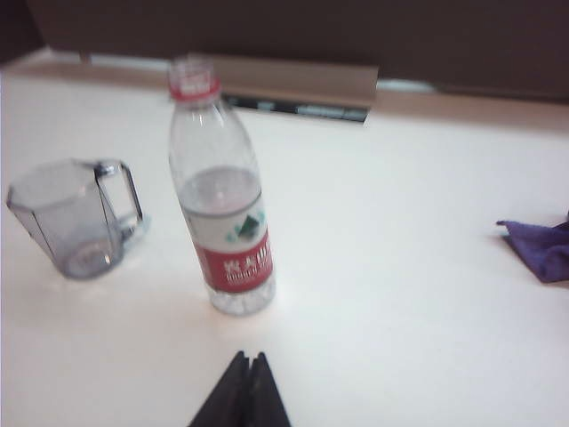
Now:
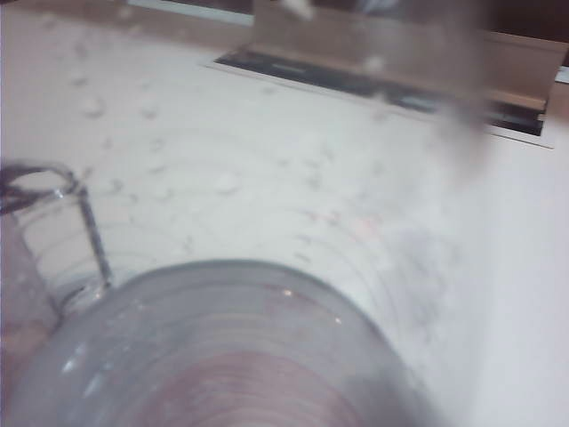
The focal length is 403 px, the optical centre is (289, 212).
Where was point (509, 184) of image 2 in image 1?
[341, 151]
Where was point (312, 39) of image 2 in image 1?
[231, 78]
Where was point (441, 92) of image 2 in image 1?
[313, 103]
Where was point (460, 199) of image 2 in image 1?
[313, 162]
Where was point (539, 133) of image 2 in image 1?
[364, 121]
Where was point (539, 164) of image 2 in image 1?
[359, 138]
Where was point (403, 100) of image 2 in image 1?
[289, 111]
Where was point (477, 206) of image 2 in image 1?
[322, 164]
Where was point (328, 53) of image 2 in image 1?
[243, 86]
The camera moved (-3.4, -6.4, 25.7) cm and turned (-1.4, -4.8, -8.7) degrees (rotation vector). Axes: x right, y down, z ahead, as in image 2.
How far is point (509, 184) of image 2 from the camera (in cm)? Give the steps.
Match in image 1: (341, 151)
Lens distortion: small
Without the rotation = (341, 151) rotated by (1.4, 4.8, 8.7) degrees = (386, 151)
Parallax in x = 386 - 509 = -123 px
Pixels from centre = 386 - 289 = 97 px
Depth = (focal length * move right - pixels from centre * move ahead) / parallax = (403 * (-3.4) - 97 * 25.7) / (-123) = (-1370.2 - 2492.9) / (-123) = -3863.1 / (-123) = 31.4 cm
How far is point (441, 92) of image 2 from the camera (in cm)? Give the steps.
Match in image 1: (313, 103)
Lens distortion: small
Without the rotation = (313, 103) rotated by (1.4, 4.8, 8.7) degrees = (365, 99)
Parallax in x = 365 - 441 = -76 px
Pixels from centre = 365 - 289 = 76 px
Depth = (focal length * move right - pixels from centre * move ahead) / parallax = (403 * (-3.4) - 76 * 25.7) / (-76) = (-1370.2 - 1953.2) / (-76) = -3323.4 / (-76) = 43.7 cm
